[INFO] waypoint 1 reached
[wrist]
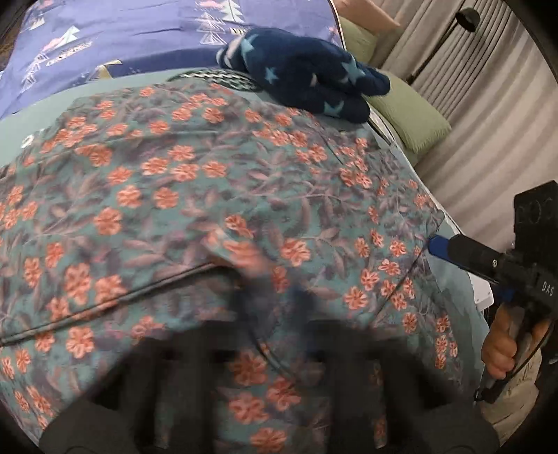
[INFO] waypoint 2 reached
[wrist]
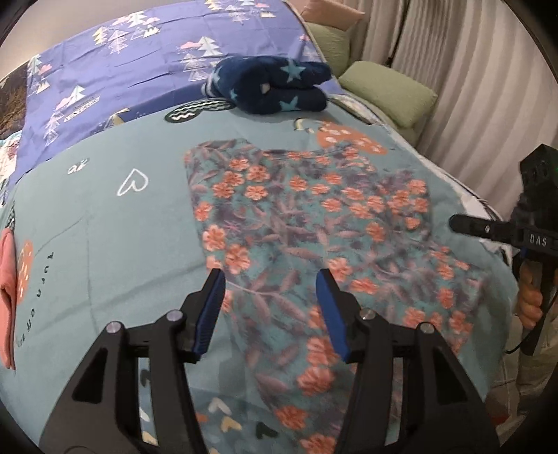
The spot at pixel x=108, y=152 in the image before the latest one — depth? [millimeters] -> 127 millimeters
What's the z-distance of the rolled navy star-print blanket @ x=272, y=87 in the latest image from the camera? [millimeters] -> 331 millimeters
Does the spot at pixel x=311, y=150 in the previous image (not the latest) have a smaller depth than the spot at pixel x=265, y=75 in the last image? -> yes
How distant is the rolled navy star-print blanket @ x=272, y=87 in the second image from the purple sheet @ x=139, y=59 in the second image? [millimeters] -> 691 millimeters
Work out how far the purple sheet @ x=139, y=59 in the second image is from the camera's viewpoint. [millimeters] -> 542 millimeters
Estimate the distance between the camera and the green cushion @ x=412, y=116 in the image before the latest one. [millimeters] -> 745 millimeters
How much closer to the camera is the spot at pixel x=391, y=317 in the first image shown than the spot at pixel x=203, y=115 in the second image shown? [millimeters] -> 210 millimeters
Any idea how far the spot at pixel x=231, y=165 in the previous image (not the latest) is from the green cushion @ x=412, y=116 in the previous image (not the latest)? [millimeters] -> 1001 millimeters
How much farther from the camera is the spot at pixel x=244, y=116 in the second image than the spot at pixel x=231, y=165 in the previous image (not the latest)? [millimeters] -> 177 millimeters
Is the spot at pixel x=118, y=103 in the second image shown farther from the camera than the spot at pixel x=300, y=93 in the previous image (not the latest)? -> yes
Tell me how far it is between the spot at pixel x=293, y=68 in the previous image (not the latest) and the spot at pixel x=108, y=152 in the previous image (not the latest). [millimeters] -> 224 millimeters
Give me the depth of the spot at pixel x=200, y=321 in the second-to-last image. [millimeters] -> 96 millimeters
